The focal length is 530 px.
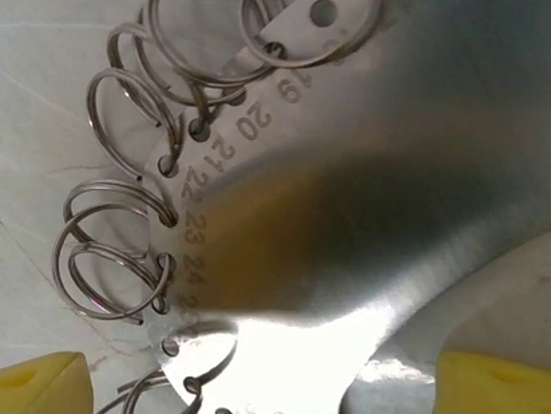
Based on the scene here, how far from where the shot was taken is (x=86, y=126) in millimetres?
107

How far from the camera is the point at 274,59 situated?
0.257ft

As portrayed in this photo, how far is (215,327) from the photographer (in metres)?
0.095

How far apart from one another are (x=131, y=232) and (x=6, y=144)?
0.037 metres

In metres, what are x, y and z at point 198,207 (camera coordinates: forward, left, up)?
(0.089, 0.013, 0.000)

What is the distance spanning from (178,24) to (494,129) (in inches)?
2.22

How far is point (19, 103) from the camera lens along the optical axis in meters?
0.111

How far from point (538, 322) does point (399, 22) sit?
52mm

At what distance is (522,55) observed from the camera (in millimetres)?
69

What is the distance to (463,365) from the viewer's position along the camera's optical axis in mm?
85

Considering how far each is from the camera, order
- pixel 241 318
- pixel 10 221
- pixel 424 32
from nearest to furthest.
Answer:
1. pixel 424 32
2. pixel 241 318
3. pixel 10 221

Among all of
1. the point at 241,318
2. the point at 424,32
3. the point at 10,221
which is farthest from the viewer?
the point at 10,221

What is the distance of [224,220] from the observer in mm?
87

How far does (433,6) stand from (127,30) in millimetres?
57

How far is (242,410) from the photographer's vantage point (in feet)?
0.337

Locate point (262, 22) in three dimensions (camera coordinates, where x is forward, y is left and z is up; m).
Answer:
(0.087, 0.002, 0.031)

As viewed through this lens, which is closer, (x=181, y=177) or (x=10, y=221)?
(x=181, y=177)

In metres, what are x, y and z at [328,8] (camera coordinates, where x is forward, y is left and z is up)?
(0.077, -0.008, 0.029)

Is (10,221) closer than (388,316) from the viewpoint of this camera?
No

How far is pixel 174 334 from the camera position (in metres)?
0.099
